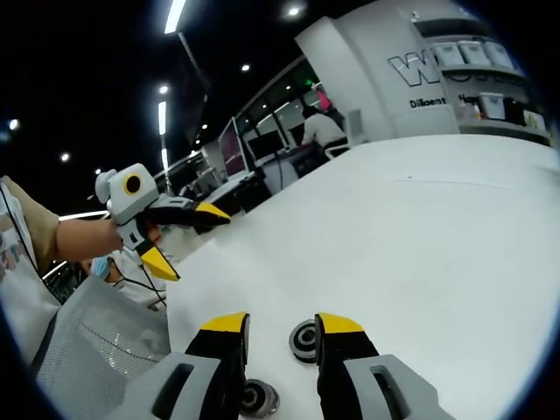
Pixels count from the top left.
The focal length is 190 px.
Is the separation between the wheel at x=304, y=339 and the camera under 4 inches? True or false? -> false
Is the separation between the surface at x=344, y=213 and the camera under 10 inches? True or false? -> false
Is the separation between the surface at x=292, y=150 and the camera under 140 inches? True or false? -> true
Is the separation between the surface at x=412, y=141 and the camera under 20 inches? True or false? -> false
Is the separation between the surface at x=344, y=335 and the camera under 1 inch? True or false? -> false
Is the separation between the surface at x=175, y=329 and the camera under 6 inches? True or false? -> false
